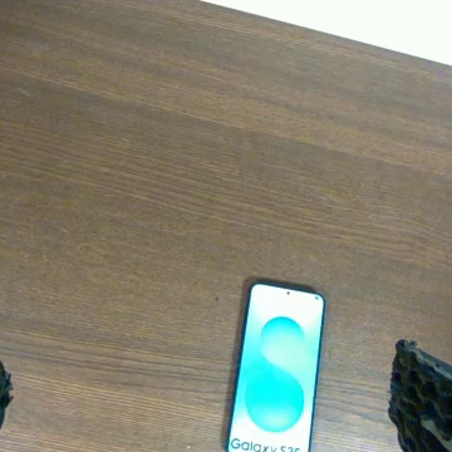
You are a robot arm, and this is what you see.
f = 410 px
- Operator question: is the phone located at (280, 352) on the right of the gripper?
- yes
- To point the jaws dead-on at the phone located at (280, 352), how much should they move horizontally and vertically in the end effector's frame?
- 7.4 cm to the right and 20.1 cm down
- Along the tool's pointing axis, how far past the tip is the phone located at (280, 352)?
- 22.0 cm
